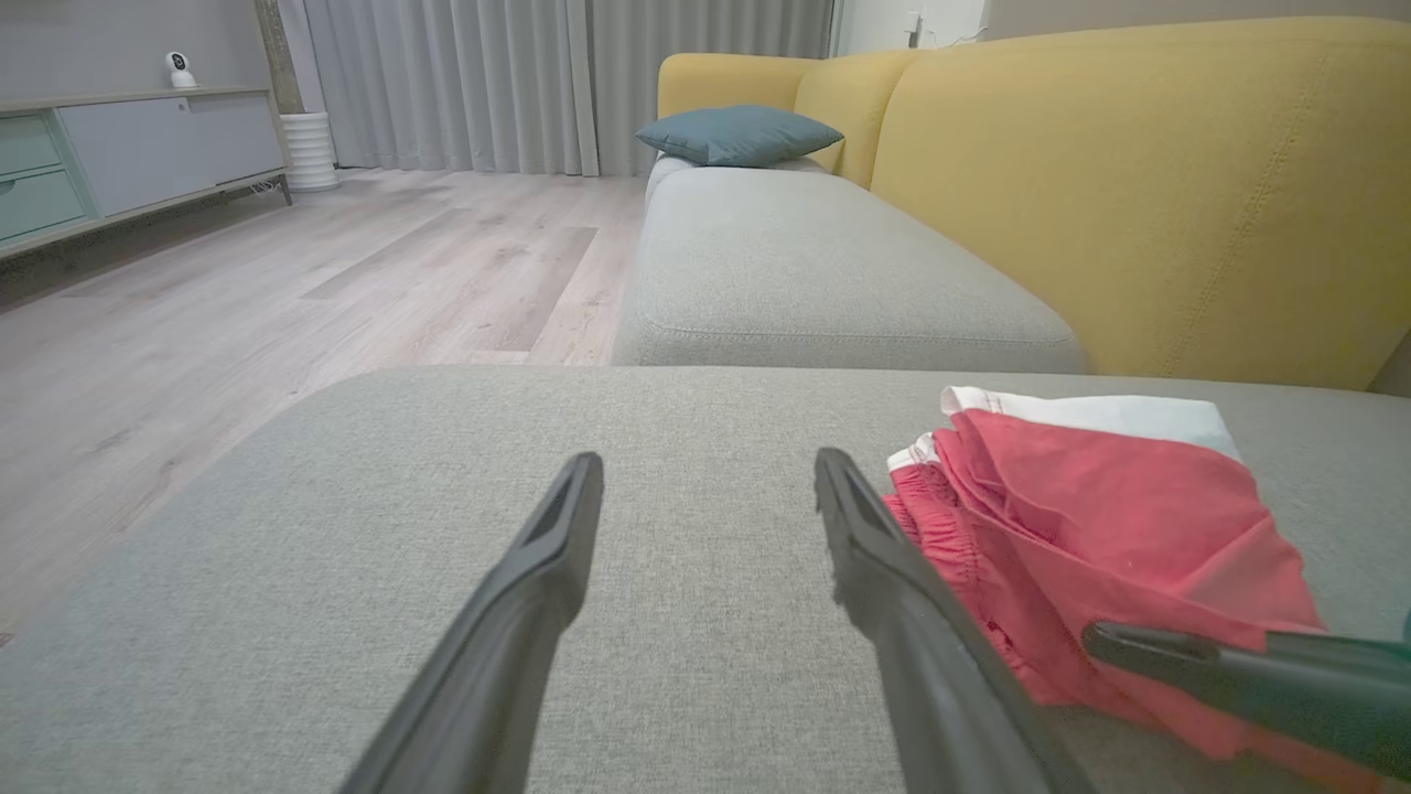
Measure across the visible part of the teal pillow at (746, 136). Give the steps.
Actual size ~ 65.1 cm
Endpoints: (636, 136), (842, 136)
Apparent size = 842 - 636 = 206 px
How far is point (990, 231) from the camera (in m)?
0.892
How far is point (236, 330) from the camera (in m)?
1.286
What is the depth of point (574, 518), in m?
0.086
